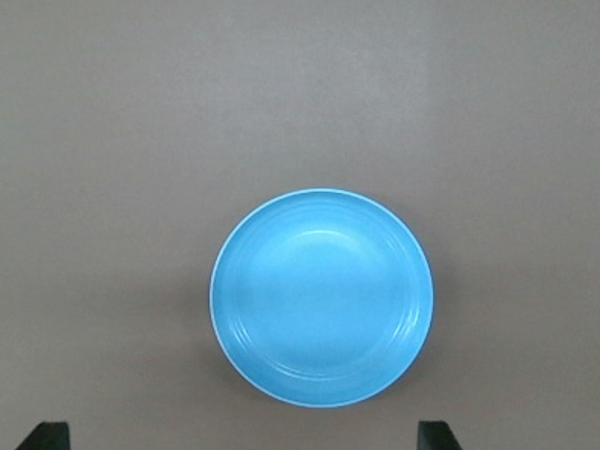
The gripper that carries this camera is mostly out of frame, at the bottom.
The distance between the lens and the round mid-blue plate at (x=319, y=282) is twenty-one inches.
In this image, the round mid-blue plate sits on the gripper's right.
